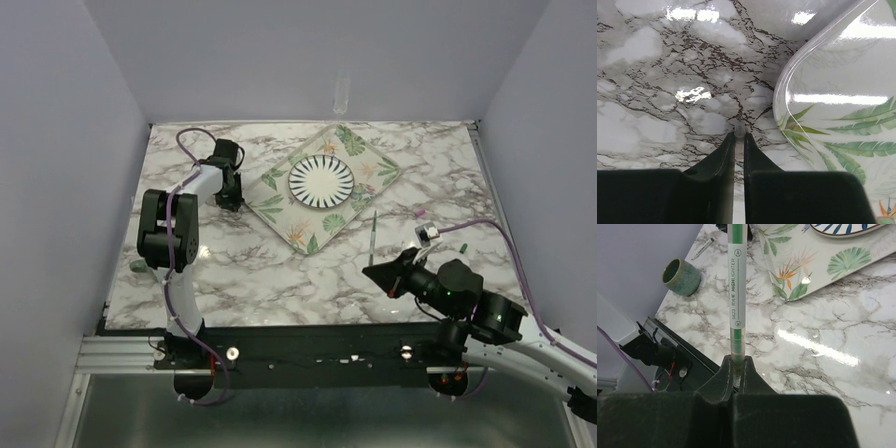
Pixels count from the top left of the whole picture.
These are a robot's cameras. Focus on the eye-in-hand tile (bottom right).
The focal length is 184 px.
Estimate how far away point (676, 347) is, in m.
0.56
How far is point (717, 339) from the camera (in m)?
0.47
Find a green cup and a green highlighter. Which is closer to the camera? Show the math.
Green cup: pixel (681, 277), depth ≈ 54.0 cm
Green highlighter: pixel (737, 294), depth ≈ 10.5 cm
Compare the depths: 10.5 < 54.0
Closer to the camera: green highlighter
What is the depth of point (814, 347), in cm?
32.2
